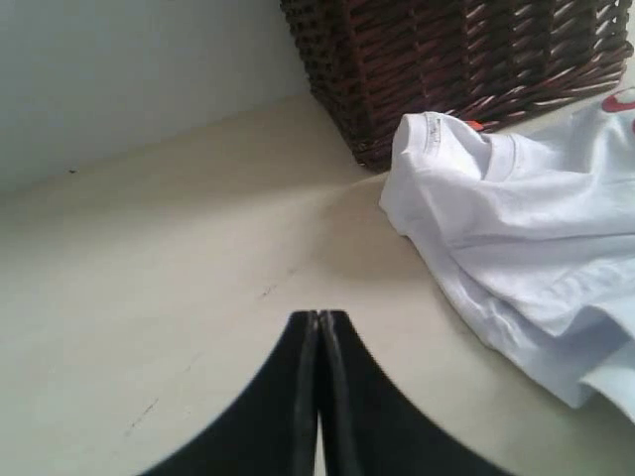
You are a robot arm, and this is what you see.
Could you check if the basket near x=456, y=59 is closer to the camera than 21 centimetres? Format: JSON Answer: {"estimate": false}
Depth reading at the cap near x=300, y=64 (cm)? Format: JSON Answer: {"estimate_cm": null}
